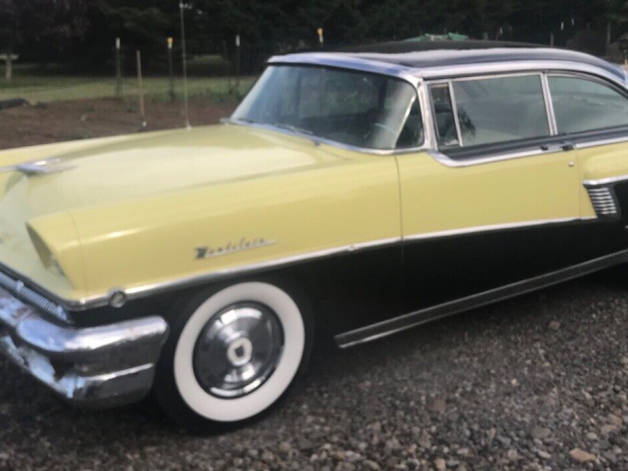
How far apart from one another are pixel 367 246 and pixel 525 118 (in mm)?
1192

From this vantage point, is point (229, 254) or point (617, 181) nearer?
point (229, 254)

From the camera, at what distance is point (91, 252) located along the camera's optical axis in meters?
3.01

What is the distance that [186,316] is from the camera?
3240 millimetres

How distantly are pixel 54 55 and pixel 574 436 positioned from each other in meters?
23.0

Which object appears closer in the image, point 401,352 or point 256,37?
point 401,352

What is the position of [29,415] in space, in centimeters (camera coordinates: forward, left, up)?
(368, 114, -72)

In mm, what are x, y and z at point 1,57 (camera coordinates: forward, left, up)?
(27542, 9570, 5506)

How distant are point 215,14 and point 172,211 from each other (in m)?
18.5

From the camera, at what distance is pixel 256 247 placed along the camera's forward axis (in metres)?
3.32

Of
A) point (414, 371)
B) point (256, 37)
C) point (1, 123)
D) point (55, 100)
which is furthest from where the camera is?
point (256, 37)

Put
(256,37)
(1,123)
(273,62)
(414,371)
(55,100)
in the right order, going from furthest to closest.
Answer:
(256,37), (55,100), (1,123), (273,62), (414,371)

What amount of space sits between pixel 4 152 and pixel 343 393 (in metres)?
2.10

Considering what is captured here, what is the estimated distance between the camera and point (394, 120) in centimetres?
383

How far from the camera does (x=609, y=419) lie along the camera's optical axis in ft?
11.3

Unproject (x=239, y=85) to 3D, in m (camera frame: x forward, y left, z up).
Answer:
(14.97, 1.26, 2.56)

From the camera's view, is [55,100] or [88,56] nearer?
[55,100]

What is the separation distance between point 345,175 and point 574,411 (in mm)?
1329

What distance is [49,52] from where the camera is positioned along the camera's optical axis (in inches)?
948

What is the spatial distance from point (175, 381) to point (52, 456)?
1.77 feet

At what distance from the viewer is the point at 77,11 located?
21745mm

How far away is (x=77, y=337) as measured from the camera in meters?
3.07

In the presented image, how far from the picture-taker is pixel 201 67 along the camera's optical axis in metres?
21.6
